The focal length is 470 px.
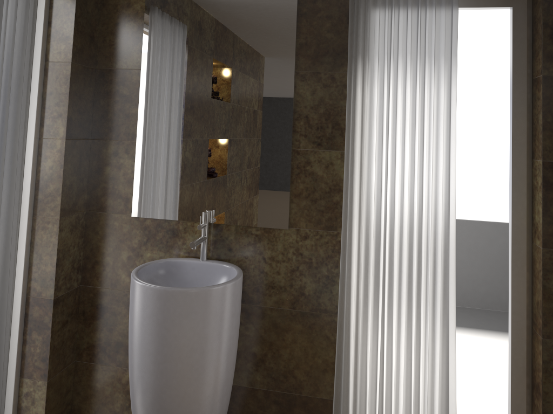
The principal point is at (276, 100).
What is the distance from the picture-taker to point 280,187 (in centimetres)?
212

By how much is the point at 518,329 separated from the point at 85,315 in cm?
198

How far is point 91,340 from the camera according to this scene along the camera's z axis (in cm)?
225

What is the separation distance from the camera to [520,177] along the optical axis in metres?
2.04

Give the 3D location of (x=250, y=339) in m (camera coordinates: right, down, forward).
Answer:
(-0.12, 1.08, 2.10)

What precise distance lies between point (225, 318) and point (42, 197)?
1.01 metres

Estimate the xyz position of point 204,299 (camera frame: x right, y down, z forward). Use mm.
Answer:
(-269, 753, 1752)

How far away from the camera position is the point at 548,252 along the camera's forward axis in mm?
1901

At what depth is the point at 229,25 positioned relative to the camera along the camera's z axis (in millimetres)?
2236

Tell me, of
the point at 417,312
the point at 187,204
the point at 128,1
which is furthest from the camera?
the point at 128,1

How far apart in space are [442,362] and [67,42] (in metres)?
2.14

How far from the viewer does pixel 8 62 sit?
1737 mm

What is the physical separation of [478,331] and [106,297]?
302 cm

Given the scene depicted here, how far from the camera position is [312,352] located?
205 centimetres

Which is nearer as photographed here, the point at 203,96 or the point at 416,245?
the point at 416,245

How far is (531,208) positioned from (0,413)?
2.29 meters

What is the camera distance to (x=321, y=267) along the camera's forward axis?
207cm

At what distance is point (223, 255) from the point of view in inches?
85.0

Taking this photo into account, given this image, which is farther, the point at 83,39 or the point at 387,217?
the point at 83,39

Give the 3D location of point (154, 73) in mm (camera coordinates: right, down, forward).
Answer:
(-600, -132, 2290)

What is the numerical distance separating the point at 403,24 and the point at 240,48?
756mm

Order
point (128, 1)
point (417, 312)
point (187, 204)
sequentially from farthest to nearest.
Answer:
1. point (128, 1)
2. point (187, 204)
3. point (417, 312)
